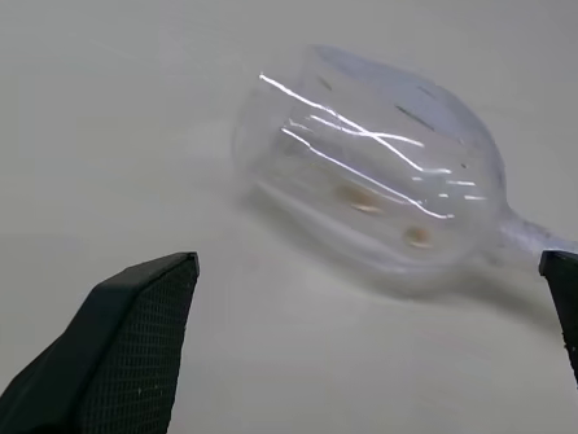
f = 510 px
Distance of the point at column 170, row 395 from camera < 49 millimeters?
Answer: no
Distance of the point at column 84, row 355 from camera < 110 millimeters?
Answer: yes
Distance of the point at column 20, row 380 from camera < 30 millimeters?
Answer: no
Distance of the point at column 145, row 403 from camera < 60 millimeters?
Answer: no
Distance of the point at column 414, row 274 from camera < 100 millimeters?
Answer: no
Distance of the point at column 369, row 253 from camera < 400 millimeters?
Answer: yes
